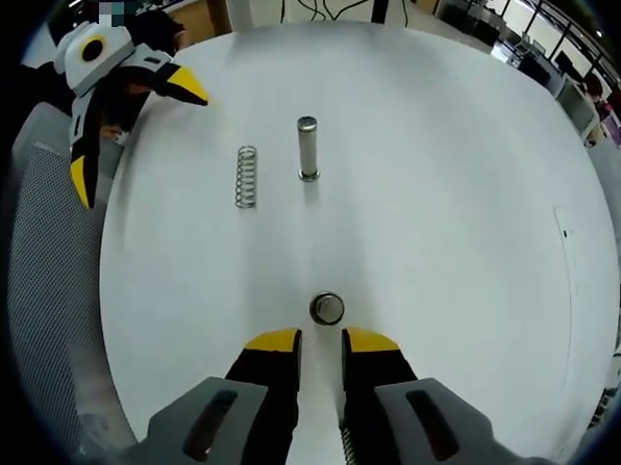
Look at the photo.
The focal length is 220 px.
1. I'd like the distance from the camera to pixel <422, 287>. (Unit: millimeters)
approx. 141 mm
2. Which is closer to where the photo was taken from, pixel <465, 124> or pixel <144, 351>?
pixel <144, 351>
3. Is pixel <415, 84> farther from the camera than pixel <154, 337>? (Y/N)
Y
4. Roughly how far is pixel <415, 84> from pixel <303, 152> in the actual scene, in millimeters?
approx. 205 mm
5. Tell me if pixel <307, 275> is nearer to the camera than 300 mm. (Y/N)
Y
